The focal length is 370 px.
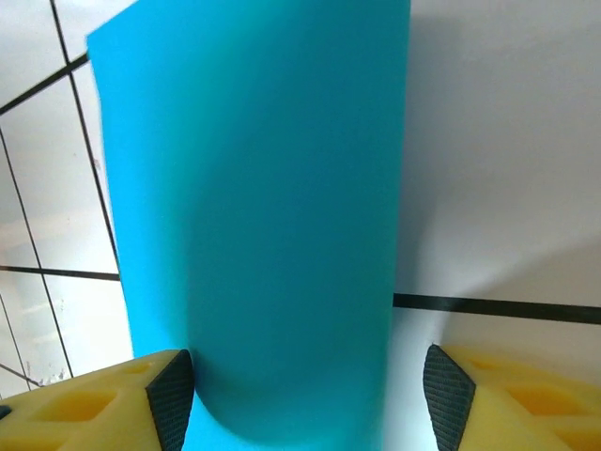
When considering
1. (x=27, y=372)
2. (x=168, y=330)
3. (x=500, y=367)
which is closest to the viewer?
(x=500, y=367)

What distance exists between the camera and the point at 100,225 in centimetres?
18.4

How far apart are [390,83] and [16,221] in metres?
0.27

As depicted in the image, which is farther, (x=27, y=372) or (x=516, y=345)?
(x=27, y=372)

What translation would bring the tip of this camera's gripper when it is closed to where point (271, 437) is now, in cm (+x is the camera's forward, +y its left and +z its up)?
(0.7, 1.0, -2.2)

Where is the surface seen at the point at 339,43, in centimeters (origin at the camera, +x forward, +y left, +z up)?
(7.2, -0.8, 3.6)

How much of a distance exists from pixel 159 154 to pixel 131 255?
1.29 inches

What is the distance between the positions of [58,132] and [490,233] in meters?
0.20

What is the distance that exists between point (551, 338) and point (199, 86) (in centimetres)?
9.8

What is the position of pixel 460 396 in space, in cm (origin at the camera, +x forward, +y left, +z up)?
(7.3, -3.2, -3.3)

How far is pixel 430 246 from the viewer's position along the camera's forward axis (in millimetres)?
94

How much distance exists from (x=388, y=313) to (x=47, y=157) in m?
0.20

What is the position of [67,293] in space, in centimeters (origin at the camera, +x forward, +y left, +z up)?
(22.7, 14.4, -3.9)

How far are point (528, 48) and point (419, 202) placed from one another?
3.9 cm

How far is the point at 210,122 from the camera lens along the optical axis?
84mm

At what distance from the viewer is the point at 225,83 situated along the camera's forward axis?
8.0 cm

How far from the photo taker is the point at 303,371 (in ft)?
0.30

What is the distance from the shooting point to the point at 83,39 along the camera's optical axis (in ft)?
0.51

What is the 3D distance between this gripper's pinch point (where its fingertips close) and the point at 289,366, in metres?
0.005

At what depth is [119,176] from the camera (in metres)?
0.10

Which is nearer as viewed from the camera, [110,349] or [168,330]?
[168,330]

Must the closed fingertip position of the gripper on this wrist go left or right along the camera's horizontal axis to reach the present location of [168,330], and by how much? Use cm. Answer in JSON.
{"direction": "left", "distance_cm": 4.0}

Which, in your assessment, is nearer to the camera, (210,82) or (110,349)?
(210,82)

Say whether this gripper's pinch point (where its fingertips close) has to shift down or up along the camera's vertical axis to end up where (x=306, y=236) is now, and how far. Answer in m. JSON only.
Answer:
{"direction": "up", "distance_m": 0.033}

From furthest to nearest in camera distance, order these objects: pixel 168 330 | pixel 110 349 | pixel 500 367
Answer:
pixel 110 349 → pixel 168 330 → pixel 500 367

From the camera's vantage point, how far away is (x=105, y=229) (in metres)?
0.18

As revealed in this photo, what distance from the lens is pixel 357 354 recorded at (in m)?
0.09
